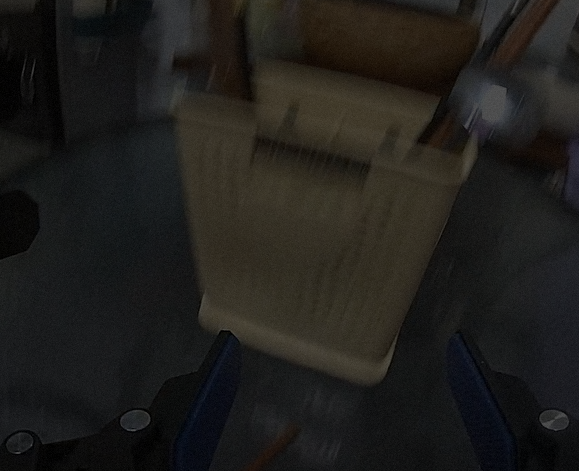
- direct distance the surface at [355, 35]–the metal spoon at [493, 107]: 22.8 in
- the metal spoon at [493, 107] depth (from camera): 7.1 in
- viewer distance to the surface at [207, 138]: 7.7 in
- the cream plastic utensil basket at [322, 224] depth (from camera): 7.8 in
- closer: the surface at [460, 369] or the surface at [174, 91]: the surface at [460, 369]
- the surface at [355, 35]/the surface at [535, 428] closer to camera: the surface at [535, 428]
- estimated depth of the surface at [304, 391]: 9.8 in
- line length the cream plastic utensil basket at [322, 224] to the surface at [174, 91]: 33.7 in
